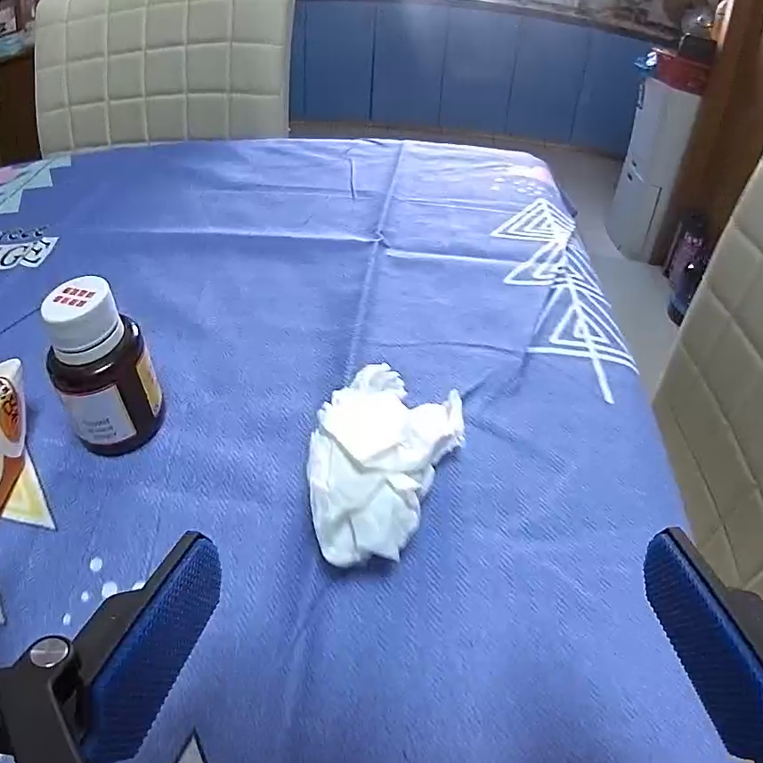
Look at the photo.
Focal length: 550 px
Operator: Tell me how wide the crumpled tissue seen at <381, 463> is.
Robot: 45 millimetres
